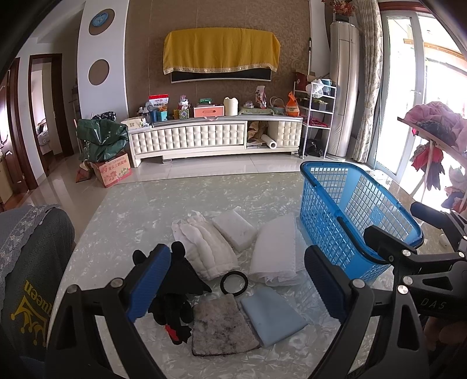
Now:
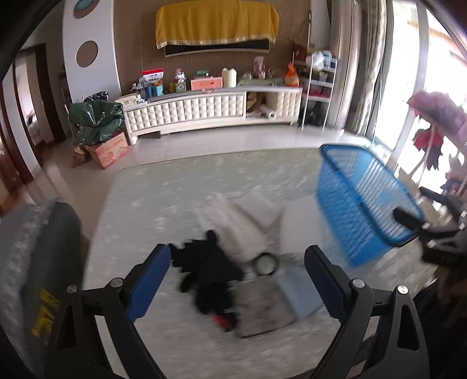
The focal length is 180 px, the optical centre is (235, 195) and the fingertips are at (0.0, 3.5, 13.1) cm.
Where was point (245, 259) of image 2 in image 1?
[212, 276]
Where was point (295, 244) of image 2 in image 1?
[267, 263]
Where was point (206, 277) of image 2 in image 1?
[165, 286]
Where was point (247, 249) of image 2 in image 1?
[216, 266]
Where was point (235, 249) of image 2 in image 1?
[202, 265]
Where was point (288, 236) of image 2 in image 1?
[260, 256]
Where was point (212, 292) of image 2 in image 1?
[167, 303]
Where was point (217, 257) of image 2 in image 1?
[180, 269]
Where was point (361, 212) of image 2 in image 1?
[341, 227]
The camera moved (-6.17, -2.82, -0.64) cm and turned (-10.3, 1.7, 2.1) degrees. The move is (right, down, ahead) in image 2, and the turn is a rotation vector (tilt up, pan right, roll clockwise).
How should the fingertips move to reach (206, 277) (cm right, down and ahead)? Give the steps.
Match in image 1: (165, 286)
Lens distortion: too large to triangulate
Depth ≈ 25.1 cm
Right of the camera ≈ -4.5 cm
Down from the camera ≈ 12.5 cm
Offset = (right, down, depth) − fingertips = (-4.5, 12.5, 25.1) − (0.0, 3.5, 13.1) = (-4.5, 9.0, 12.0) cm
Is that point where the fingertips would close? no
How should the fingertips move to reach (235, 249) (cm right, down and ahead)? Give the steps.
Match in image 1: (202, 265)
Lens distortion: small
Without the rotation = (202, 265) rotated by (10.3, -1.7, -2.1) degrees = (200, 231)
Disparity in x = 200 − 235 = -35 px
Pixels from centre = 200 − 235 = -35 px
Depth = (focal length × move right − pixels from centre × move ahead) ÷ disparity = (180 × (-6.17) − (-35) × (-0.64)) ÷ (-35) = (-1110.6 − 22.4) ÷ (-35) = -1133 ÷ (-35) = 32.4 cm
Right of the camera ≈ -0.1 cm
Down from the camera ≈ 10.1 cm
Offset = (right, down, depth) − fingertips = (-0.1, 10.1, 32.4) − (0.0, 3.5, 13.1) = (-0.1, 6.6, 19.3) cm
Is that point where the fingertips would close? no
